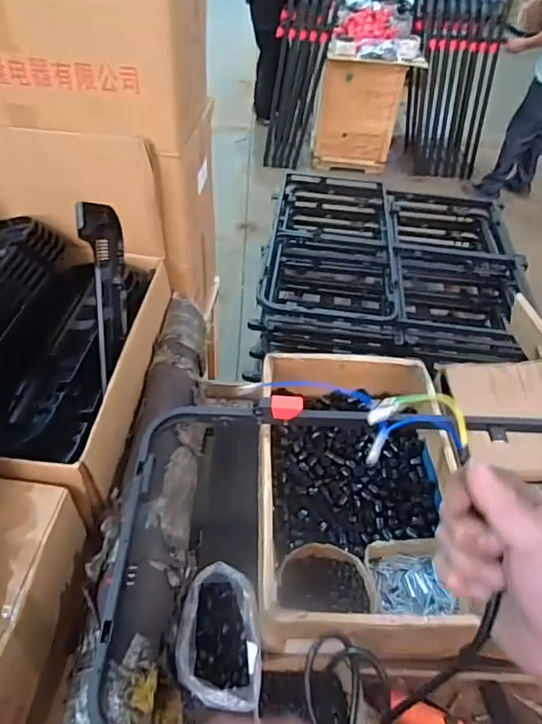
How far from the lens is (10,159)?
953 mm

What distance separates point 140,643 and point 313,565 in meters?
0.322

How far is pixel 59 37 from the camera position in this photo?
80.5 cm

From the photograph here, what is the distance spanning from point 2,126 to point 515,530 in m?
1.029

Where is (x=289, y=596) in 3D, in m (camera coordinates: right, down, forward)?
(0.030, 0.392, 0.826)

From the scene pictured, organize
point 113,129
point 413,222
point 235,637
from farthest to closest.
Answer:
point 413,222 → point 113,129 → point 235,637

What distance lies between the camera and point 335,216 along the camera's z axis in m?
2.471

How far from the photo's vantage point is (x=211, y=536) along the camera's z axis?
90.6 centimetres

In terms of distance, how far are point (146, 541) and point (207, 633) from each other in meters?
0.204

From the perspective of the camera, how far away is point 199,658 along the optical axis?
30.95 inches

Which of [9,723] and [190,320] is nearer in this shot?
[9,723]

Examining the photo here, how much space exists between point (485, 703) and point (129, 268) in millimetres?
1014

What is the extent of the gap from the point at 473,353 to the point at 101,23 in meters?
1.678

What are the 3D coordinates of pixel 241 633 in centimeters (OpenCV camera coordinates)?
(-4.7, 43.4, 78.9)

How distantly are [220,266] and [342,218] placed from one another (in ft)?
2.169

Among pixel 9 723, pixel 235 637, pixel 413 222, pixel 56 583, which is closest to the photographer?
pixel 9 723

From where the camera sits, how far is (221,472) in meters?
0.940

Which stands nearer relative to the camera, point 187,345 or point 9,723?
point 9,723

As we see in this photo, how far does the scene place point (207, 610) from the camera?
2.671ft

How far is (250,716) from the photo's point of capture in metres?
0.718

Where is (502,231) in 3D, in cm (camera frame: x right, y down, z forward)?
(101.3, -56.9, 215.2)

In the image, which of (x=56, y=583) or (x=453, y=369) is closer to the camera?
(x=56, y=583)

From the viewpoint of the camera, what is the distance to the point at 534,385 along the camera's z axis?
3.432 ft
